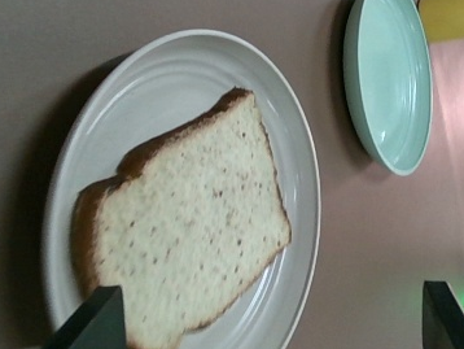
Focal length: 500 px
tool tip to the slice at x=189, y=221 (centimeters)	10.6
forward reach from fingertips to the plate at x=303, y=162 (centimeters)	18.9
